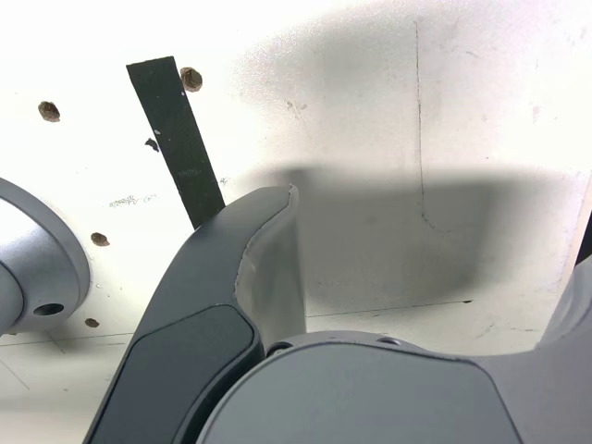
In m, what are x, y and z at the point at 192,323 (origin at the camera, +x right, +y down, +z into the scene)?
(-0.020, 0.020, 0.072)

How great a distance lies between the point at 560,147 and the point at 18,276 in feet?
0.84

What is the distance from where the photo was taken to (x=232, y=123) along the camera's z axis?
0.496 feet

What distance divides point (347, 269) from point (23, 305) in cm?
17.1

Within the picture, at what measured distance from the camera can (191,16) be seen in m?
0.13

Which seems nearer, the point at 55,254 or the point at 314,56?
the point at 314,56

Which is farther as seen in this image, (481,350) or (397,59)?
(481,350)

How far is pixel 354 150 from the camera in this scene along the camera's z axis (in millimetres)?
156

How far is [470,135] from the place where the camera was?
0.15 meters

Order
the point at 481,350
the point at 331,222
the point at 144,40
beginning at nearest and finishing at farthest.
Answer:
the point at 144,40 → the point at 331,222 → the point at 481,350

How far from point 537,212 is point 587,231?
3.0cm

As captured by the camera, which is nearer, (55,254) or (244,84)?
(244,84)

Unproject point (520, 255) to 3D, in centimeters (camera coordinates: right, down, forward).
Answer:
(11.6, 1.7, 18.3)

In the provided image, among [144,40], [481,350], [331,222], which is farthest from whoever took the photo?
[481,350]

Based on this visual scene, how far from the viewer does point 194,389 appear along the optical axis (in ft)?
0.20

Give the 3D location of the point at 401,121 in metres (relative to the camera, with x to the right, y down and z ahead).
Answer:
(0.045, -0.041, 0.148)

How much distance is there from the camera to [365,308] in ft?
0.68

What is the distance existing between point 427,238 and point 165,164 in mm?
130

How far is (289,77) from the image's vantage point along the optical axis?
0.14 m

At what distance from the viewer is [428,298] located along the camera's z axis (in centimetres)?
20.2

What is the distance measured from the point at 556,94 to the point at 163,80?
15.5cm

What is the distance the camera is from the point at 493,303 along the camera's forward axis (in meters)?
0.20

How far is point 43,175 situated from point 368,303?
17.8 cm
